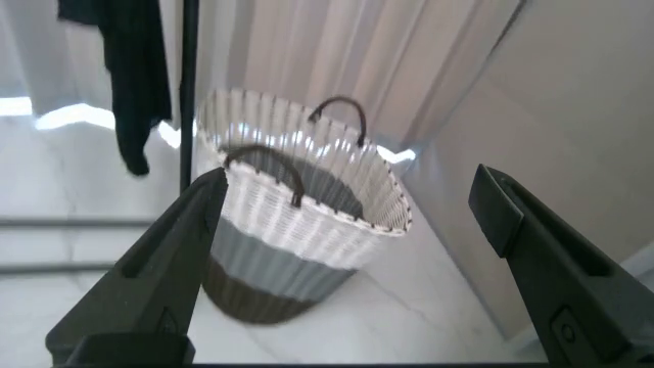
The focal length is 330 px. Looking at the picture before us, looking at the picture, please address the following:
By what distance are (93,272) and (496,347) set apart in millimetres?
1174

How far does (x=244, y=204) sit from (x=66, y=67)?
0.93 metres

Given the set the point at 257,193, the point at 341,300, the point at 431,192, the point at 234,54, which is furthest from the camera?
the point at 431,192

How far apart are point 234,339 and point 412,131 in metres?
1.19

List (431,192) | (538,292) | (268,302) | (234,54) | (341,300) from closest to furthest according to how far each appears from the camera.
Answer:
(538,292)
(268,302)
(341,300)
(234,54)
(431,192)

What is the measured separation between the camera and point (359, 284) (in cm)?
102.7

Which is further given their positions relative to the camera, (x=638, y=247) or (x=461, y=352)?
(x=461, y=352)

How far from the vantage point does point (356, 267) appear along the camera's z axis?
0.67 metres

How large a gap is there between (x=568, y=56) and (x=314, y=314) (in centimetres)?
107.0

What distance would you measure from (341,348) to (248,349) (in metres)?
0.24

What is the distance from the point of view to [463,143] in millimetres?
1318

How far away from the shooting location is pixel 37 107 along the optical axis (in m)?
1.09

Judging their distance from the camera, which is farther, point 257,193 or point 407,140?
point 407,140

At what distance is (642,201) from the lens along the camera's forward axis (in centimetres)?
79.3

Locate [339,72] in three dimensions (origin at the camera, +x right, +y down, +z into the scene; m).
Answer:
(0.061, -0.438, 1.309)

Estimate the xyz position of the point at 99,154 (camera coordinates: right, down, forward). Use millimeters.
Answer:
(-731, -90, 1068)

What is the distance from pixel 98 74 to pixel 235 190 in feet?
2.85

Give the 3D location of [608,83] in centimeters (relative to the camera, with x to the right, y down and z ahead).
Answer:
(77.0, -26.9, 88.5)

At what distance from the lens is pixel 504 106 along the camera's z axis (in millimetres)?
1173

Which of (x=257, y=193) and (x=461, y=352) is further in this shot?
(x=461, y=352)

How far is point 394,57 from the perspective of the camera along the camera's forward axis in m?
1.30

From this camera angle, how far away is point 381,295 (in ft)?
3.35

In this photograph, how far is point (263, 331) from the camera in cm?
83.2
